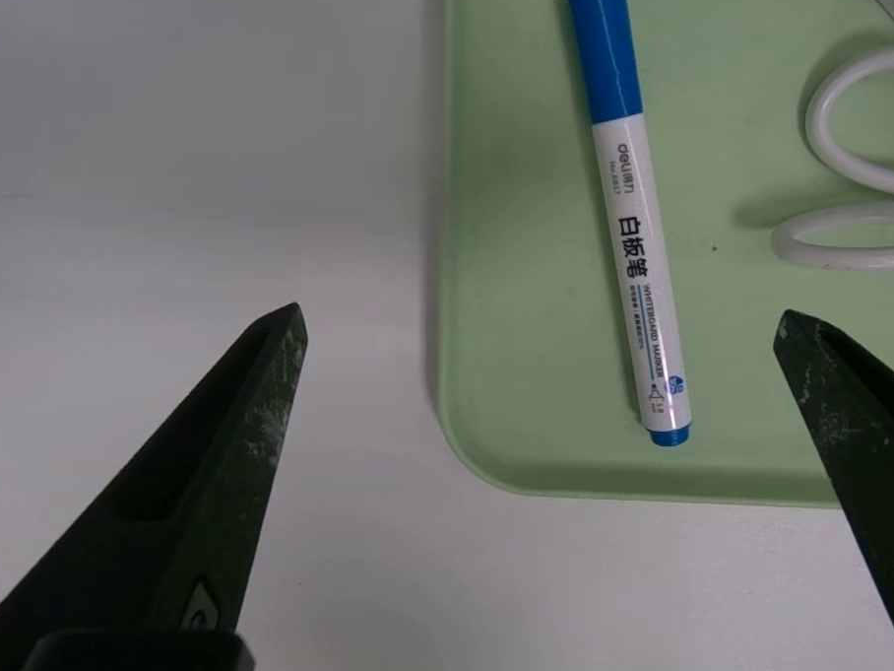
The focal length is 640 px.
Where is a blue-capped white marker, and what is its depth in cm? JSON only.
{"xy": [668, 409], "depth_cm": 20.6}
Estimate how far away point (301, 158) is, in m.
0.204
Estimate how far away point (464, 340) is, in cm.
21.9
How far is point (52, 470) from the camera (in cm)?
24.1
